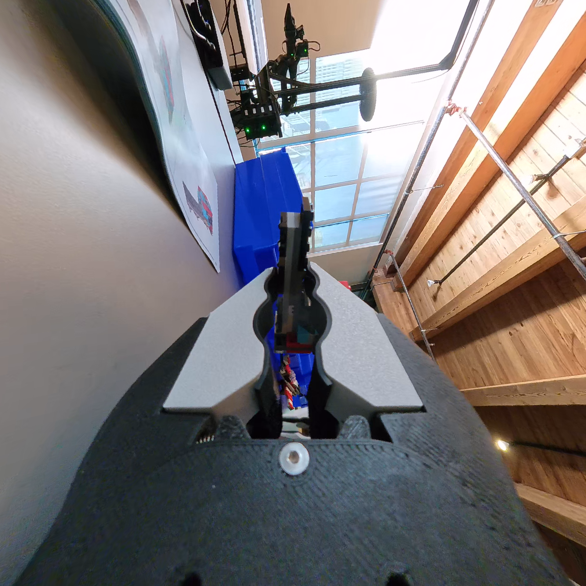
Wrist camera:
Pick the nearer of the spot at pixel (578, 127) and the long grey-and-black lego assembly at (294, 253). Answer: The long grey-and-black lego assembly at (294, 253) is nearer the lens.
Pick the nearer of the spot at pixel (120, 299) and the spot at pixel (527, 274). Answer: The spot at pixel (120, 299) is nearer the lens.
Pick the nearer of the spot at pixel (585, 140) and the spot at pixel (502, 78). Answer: The spot at pixel (585, 140) is nearer the lens.
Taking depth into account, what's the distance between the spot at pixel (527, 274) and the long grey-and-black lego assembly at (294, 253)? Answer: Estimated: 3.41 m.
